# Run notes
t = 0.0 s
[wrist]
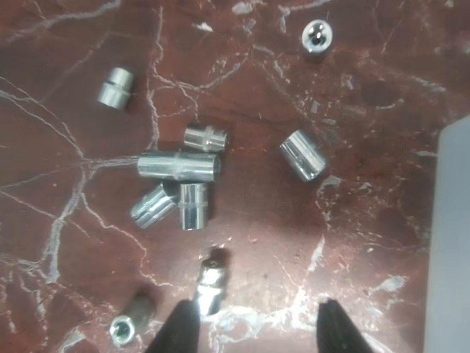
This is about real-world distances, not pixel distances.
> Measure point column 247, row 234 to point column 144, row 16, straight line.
5.9 in.
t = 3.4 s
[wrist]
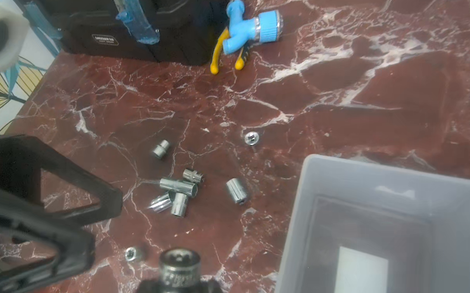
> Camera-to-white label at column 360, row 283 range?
10.1 in.
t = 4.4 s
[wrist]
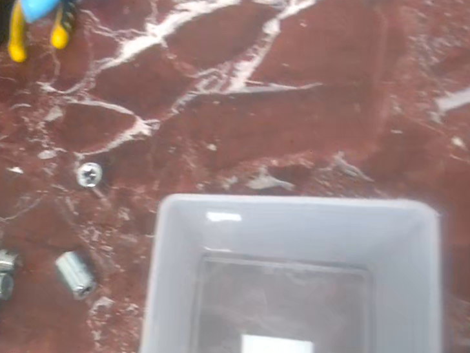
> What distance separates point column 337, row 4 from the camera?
12.9 in.
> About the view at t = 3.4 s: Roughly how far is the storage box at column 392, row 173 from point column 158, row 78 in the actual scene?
13.7 in.
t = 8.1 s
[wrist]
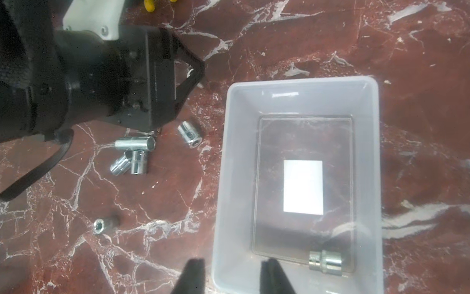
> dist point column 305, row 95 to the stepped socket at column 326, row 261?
5.0 in.
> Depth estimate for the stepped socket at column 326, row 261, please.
8.8 in.
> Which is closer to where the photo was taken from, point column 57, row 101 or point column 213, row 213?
Point column 57, row 101.
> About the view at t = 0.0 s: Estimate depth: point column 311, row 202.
7.0 in.
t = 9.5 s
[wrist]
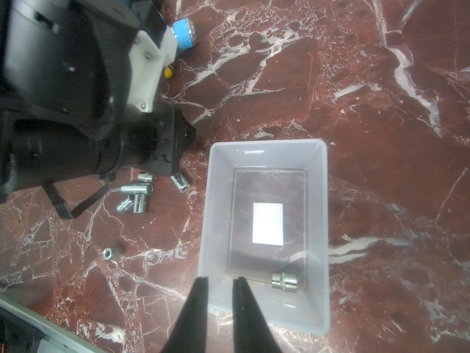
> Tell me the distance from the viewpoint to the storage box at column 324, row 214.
6.8 in.
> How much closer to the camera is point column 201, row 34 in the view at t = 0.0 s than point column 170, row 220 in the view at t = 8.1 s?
4.2 in.
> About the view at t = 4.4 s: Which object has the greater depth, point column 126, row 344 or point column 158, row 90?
Point column 158, row 90.
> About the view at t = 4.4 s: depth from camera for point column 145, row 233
10.9 in.
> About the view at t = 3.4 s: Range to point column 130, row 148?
15.1 in.
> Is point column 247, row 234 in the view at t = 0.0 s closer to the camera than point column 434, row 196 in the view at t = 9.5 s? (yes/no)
Yes.
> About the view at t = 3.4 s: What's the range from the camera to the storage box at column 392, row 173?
8.9 in.
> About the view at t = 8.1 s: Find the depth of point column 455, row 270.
8.2 in.
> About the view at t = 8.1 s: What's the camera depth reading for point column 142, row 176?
12.4 in.
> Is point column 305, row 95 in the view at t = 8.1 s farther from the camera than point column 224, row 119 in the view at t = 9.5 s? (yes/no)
No.
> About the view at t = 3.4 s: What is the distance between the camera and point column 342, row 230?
11.0 in.
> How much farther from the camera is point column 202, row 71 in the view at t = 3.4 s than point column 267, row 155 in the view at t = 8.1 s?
5.9 in.
